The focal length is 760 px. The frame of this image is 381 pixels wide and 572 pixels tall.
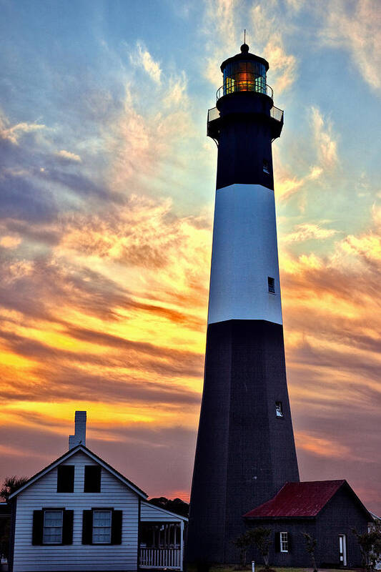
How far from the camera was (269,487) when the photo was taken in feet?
146

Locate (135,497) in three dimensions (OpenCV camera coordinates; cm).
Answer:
(-267, 1029, 3709)

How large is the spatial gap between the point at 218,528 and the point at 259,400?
7.81m

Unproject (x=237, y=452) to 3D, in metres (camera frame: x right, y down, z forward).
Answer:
(2.77, 9.77, 44.91)

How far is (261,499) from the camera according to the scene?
4438 centimetres

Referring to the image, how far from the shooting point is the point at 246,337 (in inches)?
1836

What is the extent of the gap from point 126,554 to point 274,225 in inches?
926

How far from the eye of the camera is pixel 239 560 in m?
43.0

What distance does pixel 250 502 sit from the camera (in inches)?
1745

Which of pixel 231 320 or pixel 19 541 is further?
pixel 231 320

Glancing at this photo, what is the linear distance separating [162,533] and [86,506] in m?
15.9

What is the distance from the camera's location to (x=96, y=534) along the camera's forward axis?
3625cm

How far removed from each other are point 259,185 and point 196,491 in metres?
19.8

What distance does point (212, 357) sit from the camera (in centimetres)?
4769

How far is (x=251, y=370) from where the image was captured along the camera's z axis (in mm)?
46219

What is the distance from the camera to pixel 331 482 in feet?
142

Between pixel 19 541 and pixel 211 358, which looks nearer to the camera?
pixel 19 541

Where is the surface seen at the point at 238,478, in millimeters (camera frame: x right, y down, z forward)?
(2792, 11231, 44531)

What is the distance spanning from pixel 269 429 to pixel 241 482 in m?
3.49

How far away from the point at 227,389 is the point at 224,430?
2489 mm

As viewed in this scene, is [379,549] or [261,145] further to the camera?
[261,145]
